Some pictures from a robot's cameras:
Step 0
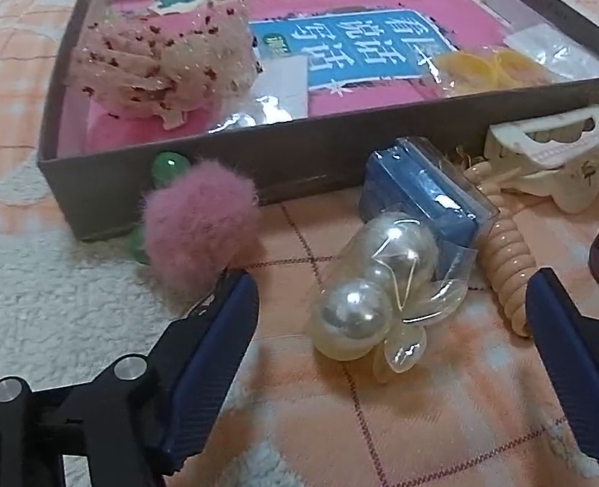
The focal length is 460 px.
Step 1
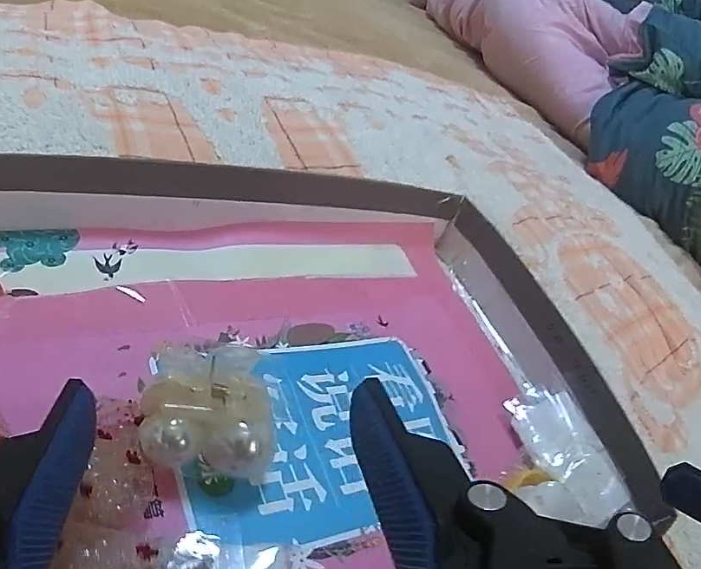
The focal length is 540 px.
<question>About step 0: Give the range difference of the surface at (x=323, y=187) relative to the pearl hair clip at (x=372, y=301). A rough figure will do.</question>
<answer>6 centimetres</answer>
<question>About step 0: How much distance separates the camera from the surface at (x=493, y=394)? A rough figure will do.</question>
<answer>12 centimetres</answer>
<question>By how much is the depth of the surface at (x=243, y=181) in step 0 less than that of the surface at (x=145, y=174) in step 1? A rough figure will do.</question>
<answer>7 centimetres</answer>
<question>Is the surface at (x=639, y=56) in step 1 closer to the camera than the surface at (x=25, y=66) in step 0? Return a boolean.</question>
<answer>false</answer>
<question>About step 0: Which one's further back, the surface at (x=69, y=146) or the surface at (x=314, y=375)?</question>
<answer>the surface at (x=69, y=146)</answer>
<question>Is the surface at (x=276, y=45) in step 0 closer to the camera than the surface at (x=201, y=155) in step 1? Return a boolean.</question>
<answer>true</answer>
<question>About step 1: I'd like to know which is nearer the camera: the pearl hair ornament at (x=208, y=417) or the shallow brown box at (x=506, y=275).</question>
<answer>the pearl hair ornament</answer>
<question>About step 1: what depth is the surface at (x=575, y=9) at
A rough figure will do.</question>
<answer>79 centimetres</answer>
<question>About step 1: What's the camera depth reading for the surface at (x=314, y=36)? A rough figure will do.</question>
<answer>60 centimetres</answer>
